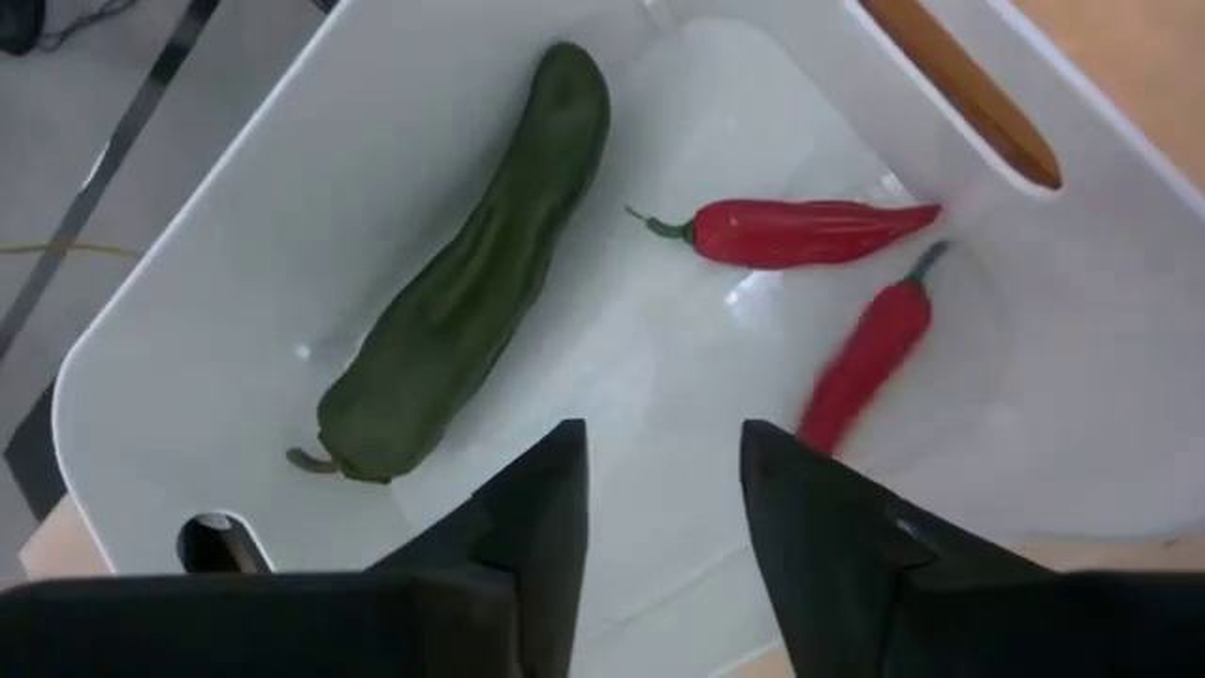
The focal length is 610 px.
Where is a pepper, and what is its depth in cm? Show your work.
Location: (759, 234)
Edge pixels: (658, 234), (910, 234)
Size in the image = 910 - 658 = 252 px
Actual size ≈ 6.2 cm
Depth = focal length × actual size / size in the image = 610 × 6.2 / 252 = 15.0 cm
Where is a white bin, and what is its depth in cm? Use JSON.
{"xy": [1030, 432], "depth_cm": 14.2}
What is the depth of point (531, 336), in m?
0.182
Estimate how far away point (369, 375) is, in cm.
16.2
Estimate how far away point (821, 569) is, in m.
0.074
